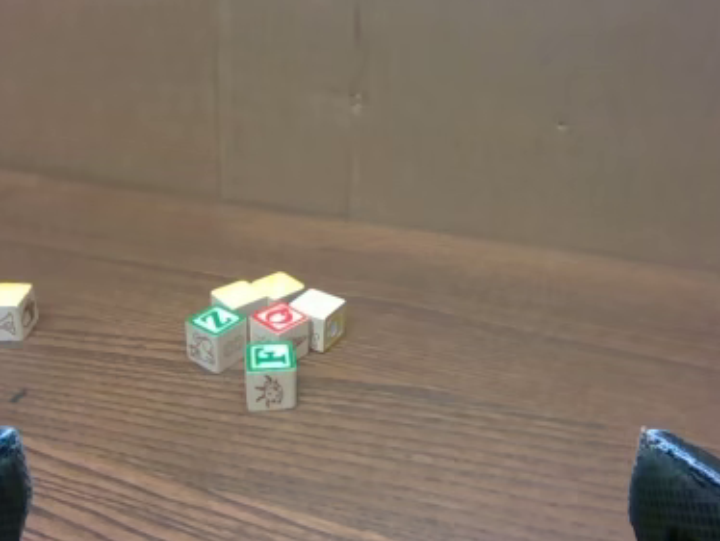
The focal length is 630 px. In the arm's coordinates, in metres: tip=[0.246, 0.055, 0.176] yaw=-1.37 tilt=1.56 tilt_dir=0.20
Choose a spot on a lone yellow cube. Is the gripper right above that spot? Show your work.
Lone yellow cube: at (4, 309)
Where the gripper would land: below the picture
Error right in the picture ≈ -0.219 m
Error up in the picture ≈ 0.294 m
Picture right, in the arm's axes = (cos(yaw), sin(yaw)) = (cos(-1.37), sin(-1.37)) = (0.199, -0.980)
Picture up, in the arm's axes = (-sin(yaw), cos(yaw)) = (0.980, 0.199)
Move = error right × picture right + error up × picture up = -0.219 × (0.199, -0.980) + 0.294 × (0.980, 0.199) = (0.245, 0.273) m
New position = tip + move = (0.246, 0.055) + (0.245, 0.273) = (0.491, 0.328) m
Length of the move = √(0.245² + 0.273²) = 0.367 m
Lined up (within 0.02 m)? 0.367 ≥ 0.02, so no
